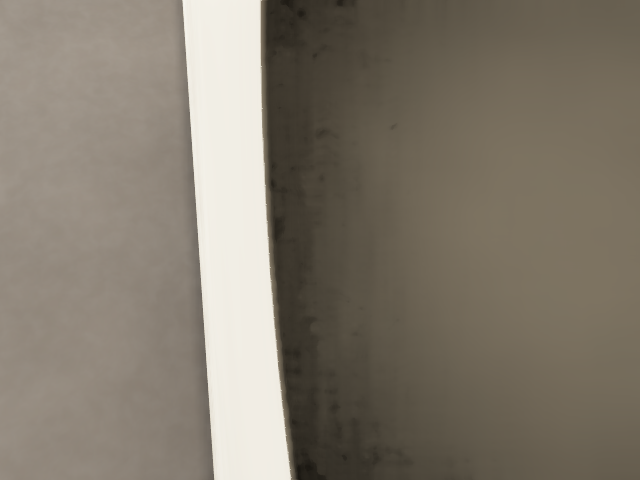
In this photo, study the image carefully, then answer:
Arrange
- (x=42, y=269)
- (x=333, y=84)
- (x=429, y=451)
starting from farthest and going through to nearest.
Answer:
(x=42, y=269) → (x=333, y=84) → (x=429, y=451)

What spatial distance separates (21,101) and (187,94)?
0.517 meters

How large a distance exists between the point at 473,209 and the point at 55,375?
4.831ft

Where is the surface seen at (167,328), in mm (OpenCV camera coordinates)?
(-438, 254, 1421)

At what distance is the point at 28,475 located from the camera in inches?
48.29

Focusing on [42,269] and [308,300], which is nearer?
[308,300]

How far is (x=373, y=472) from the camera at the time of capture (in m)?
0.168

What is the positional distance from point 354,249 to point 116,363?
1360 mm

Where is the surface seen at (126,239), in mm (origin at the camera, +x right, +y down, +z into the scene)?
(-582, -2, 1491)

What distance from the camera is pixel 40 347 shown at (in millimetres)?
1337

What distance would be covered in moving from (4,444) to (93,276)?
0.469m

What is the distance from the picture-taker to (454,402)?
0.359ft

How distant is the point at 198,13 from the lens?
0.088 metres

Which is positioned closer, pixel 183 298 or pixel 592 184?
pixel 592 184

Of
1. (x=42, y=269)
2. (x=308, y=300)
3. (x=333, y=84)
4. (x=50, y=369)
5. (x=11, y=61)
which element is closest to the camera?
(x=333, y=84)

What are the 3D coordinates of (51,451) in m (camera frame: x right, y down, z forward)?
(-0.680, 0.536, 1.255)

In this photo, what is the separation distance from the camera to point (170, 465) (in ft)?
4.255

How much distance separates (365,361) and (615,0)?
130 mm

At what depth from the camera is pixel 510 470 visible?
0.090 meters

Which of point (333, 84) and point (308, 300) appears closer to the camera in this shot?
point (333, 84)

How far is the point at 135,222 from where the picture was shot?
1.516 meters

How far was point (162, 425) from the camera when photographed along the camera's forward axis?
1.327 m

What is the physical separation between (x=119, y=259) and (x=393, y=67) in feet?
4.830
